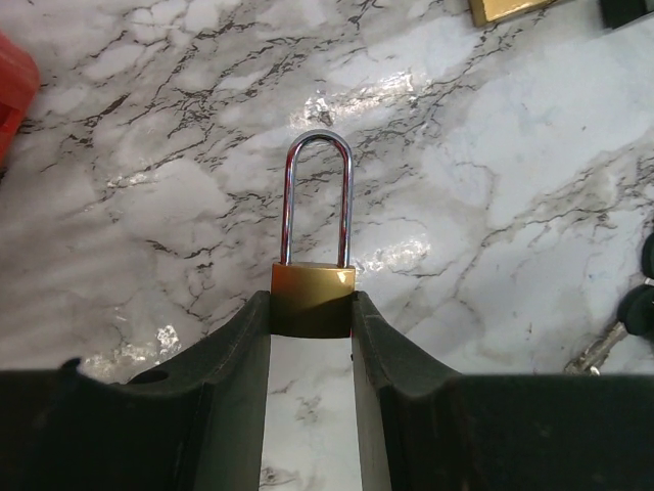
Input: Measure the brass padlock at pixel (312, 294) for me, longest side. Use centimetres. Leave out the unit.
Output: 7.4
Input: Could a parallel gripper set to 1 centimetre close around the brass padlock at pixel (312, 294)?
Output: No.
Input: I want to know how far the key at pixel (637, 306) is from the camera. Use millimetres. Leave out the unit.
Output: 223
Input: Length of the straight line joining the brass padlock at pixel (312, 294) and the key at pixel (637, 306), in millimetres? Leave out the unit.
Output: 197
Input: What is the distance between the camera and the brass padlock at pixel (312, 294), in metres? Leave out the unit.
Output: 0.141
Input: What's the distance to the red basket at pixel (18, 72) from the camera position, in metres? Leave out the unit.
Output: 0.129
